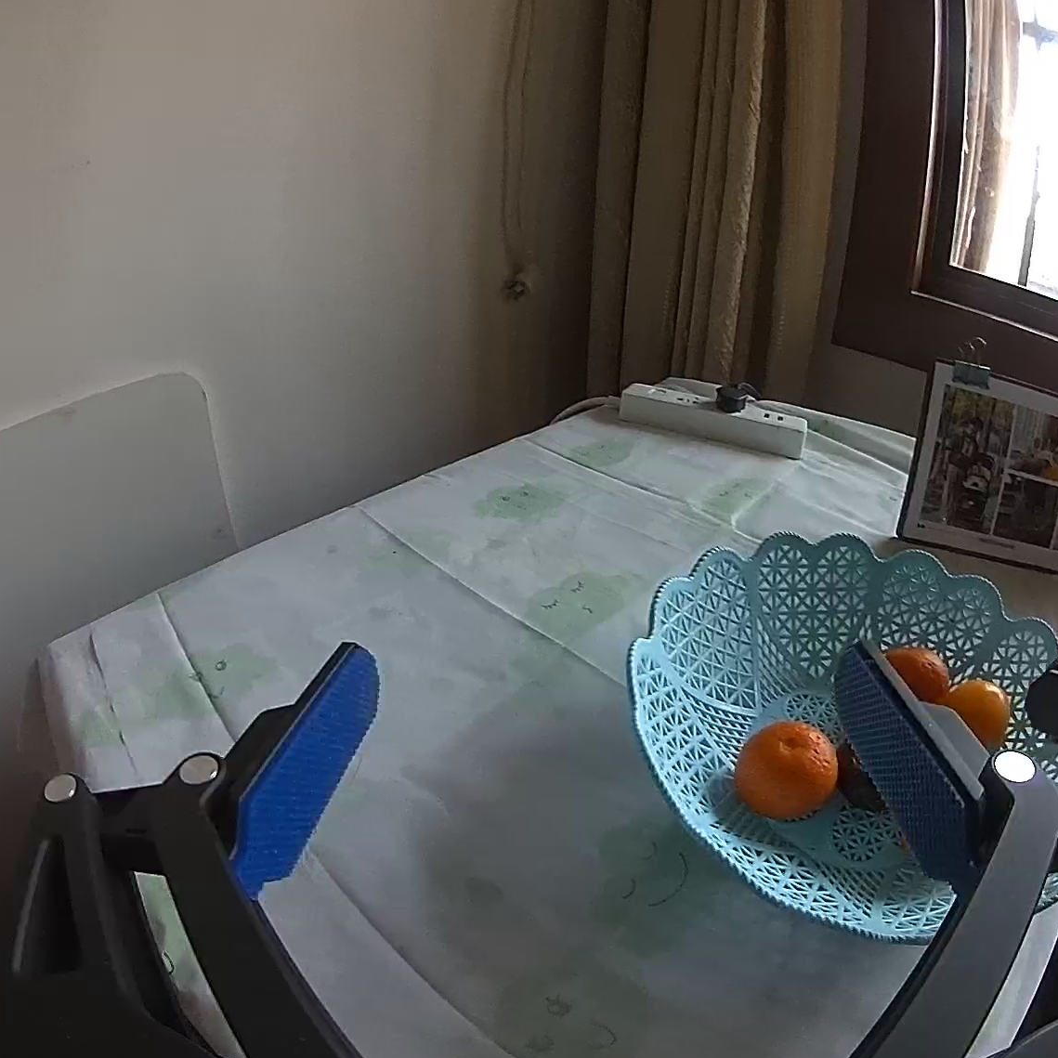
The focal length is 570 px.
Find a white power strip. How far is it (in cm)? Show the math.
Pixel: (759, 427)
Endpoints: (621, 396), (805, 437)
Size in the image = sqrt((805 - 621)^2 + (437 - 396)^2) = 189 px
Actual size ≈ 18.5 cm
Distance = focal length * actual size / size in the image = 570 * 18.5 / 189 = 55.8 cm
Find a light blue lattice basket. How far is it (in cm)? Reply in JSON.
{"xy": [744, 641], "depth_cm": 26.0}
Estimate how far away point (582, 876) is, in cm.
16.7
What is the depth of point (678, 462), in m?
0.487
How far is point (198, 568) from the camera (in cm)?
52.8
